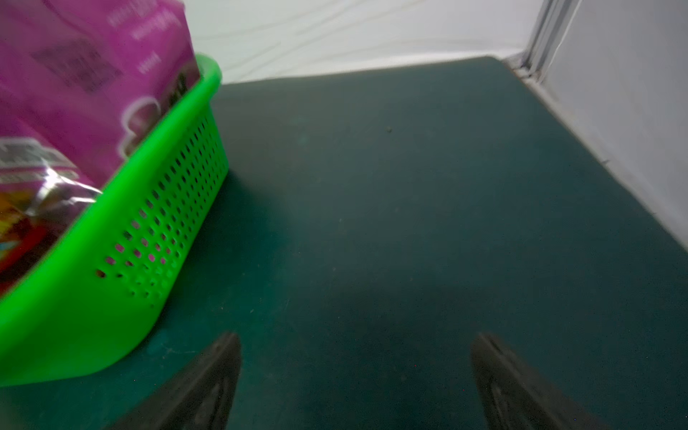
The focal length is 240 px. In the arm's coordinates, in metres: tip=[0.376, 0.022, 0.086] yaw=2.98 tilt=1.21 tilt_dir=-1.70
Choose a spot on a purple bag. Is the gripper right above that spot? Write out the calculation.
Purple bag: at (99, 66)
Where the gripper would land: (358, 384)
Offset right in the image ≈ -0.134 m
Offset up in the image ≈ 0.113 m
Image right, in the arm's axes = (cos(yaw), sin(yaw)) = (cos(2.98), sin(2.98)) = (-0.987, 0.161)
Image up, in the arm's axes = (-sin(yaw), cos(yaw)) = (-0.161, -0.987)
Move = offset right × image right + offset up × image up = -0.134 × (-0.987, 0.161) + 0.113 × (-0.161, -0.987) = (0.114, -0.133) m
Goal = tip + move = (0.376, 0.022) + (0.114, -0.133) = (0.490, -0.111) m
Distance to move = √(0.114² + (-0.133)²) = 0.175 m
Lined up (within 0.02 m)? 0.175 ≥ 0.02, so no
